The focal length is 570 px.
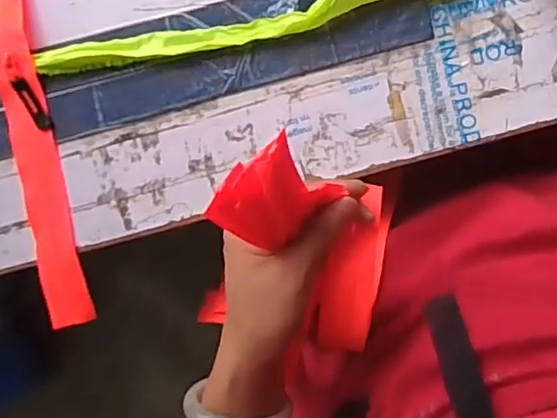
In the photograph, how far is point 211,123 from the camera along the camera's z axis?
18.88 inches

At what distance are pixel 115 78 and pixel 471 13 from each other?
0.966 feet

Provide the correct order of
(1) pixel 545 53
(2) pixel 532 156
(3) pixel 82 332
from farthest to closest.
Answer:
(3) pixel 82 332, (2) pixel 532 156, (1) pixel 545 53

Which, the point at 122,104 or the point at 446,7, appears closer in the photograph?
the point at 446,7

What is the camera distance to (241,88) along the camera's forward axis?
46.6 cm

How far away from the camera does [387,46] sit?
42.9cm

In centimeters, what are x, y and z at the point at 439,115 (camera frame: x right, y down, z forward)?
(12.6, -7.3, 42.7)

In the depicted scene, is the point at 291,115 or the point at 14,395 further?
the point at 14,395

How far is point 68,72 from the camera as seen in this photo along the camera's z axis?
0.50 meters

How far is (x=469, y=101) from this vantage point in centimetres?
41.9

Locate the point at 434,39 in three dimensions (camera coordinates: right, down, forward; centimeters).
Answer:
(12.2, -13.3, 42.0)

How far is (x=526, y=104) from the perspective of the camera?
16.03 inches

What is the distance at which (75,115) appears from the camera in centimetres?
50.7

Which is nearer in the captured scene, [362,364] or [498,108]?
[498,108]

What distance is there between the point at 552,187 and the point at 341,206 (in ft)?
0.68

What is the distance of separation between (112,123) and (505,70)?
32.1cm

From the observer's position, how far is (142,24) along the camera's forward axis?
18.62 inches

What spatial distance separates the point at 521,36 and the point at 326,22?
0.15m

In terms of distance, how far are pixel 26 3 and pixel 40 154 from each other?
12.3cm

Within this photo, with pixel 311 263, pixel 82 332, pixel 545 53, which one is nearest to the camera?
pixel 311 263

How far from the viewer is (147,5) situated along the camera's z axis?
1.559 ft

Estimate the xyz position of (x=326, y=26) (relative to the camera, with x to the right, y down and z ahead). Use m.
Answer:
(0.038, -0.145, 0.441)
